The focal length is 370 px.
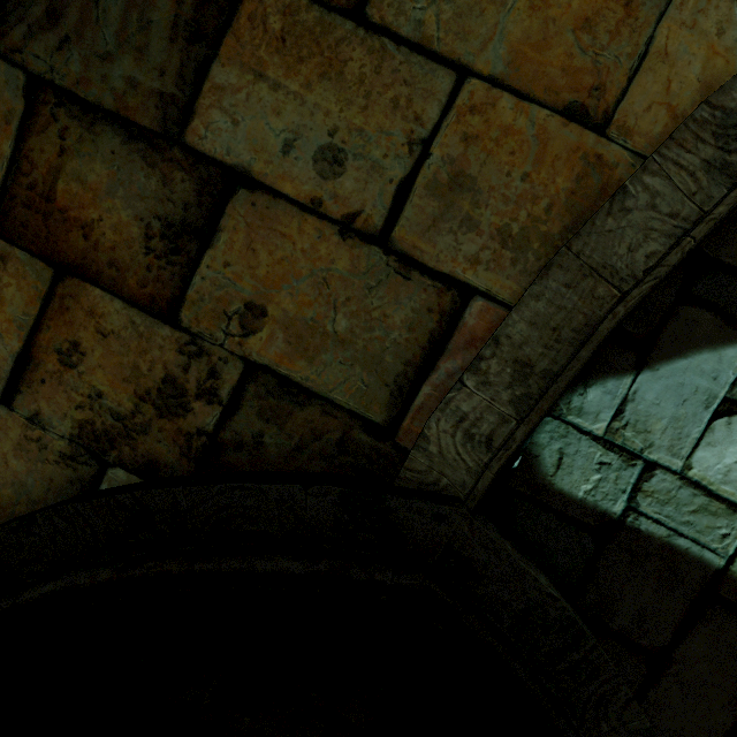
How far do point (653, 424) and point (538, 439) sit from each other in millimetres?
462

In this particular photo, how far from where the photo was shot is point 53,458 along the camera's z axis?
5.29 ft

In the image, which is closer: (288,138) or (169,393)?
(288,138)

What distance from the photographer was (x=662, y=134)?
135cm

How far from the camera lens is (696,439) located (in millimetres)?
1509

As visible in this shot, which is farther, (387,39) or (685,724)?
(685,724)

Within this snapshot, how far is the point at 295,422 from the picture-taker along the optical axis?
153 cm

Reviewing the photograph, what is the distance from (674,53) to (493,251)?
0.93 metres

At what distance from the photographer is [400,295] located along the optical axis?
1.46 meters

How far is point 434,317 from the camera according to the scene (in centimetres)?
146

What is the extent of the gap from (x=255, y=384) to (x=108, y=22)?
152 cm

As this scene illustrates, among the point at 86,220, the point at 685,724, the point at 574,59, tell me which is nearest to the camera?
the point at 574,59

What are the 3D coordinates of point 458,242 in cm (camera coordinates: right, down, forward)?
(35, -49, 143)

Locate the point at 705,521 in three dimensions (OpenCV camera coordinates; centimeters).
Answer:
(140, 63, 153)

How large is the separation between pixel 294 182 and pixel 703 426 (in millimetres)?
1922

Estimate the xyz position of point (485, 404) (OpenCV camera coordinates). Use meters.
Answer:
(0.46, 0.14, 1.46)

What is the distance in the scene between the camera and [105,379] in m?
1.57

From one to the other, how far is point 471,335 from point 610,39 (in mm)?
1166

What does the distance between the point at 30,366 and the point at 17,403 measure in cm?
18

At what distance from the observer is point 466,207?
4.65 feet

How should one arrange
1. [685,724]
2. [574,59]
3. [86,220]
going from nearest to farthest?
1. [574,59]
2. [86,220]
3. [685,724]

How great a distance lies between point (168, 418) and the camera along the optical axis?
61.6 inches
